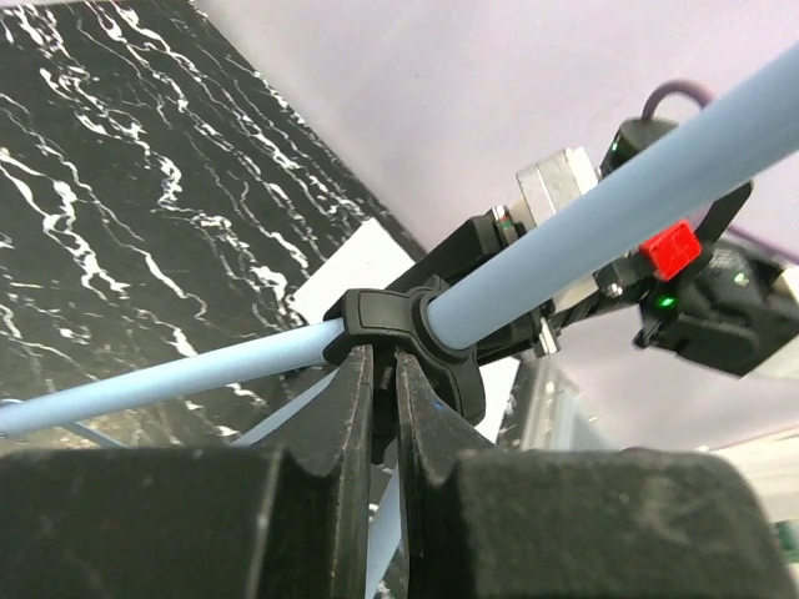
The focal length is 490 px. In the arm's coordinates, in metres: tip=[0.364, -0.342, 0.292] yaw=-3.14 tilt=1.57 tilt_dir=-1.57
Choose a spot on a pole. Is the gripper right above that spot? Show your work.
Pole: pixel (599, 212)
Going straight down, the gripper lands at: (384, 363)
Offset right in the image ≈ 0.011 m
Offset up in the image ≈ 0.012 m
Image right, in the arm's axes = (cos(yaw), sin(yaw)) = (cos(-3.14), sin(-3.14)) = (-1.000, -0.002)
Image up, in the arm's axes = (-sin(yaw), cos(yaw)) = (0.002, -1.000)
Move = offset right × image right + offset up × image up = 0.011 × (-1.000, -0.002) + 0.012 × (0.002, -1.000) = (-0.011, -0.012) m
New position = tip + move = (0.364, -0.342) + (-0.011, -0.012) = (0.353, -0.354) m
Distance to move = √((-0.011)² + (-0.012)²) = 0.016 m
Lined up (within 0.02 m)? 0.016 < 0.02, so yes
